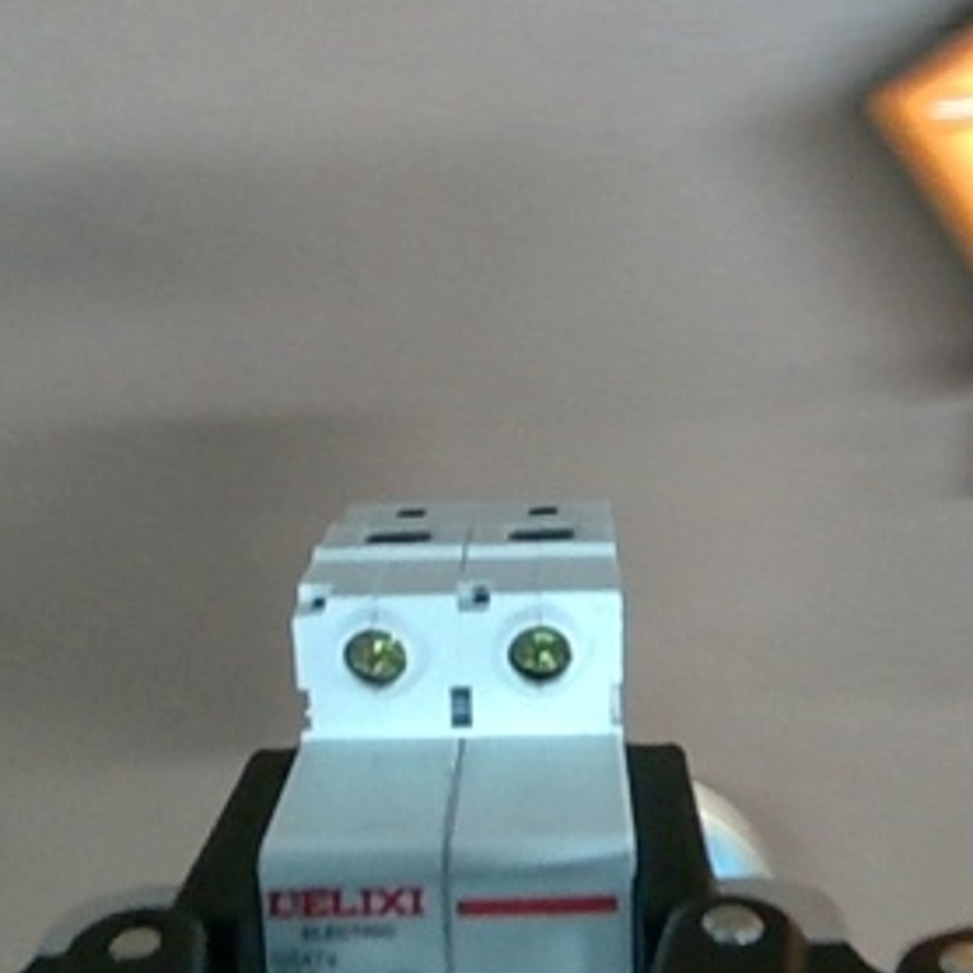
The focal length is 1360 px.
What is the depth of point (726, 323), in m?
0.305
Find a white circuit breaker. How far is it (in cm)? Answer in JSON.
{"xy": [449, 862], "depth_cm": 12.8}
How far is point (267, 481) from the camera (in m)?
0.314
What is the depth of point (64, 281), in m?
0.307
